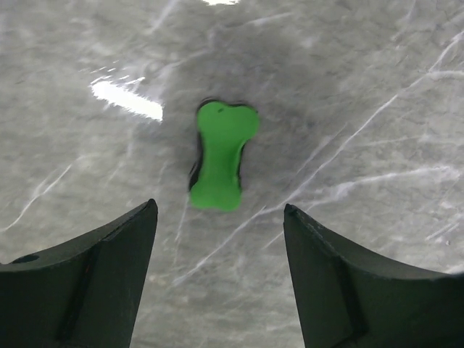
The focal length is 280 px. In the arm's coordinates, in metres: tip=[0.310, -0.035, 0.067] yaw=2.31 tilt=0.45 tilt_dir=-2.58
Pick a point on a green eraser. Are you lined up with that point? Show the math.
Green eraser: pixel (226, 126)
Where the gripper would land: (217, 177)
Gap right in the picture ≈ 0.006 m
Gap up in the picture ≈ 0.034 m
Picture right, in the arm's axes = (cos(yaw), sin(yaw)) = (cos(2.31), sin(2.31)) = (-0.674, 0.739)
Picture up, in the arm's axes = (-sin(yaw), cos(yaw)) = (-0.739, -0.674)
Move = gap right × picture right + gap up × picture up = 0.006 × (-0.674, 0.739) + 0.034 × (-0.739, -0.674) = (-0.029, -0.018) m
New position = tip + move = (0.310, -0.035) + (-0.029, -0.018) = (0.281, -0.053) m
Distance to move = √((-0.029)² + (-0.018)²) = 0.034 m
Lined up (within 0.02 m)? 0.034 ≥ 0.02, so no
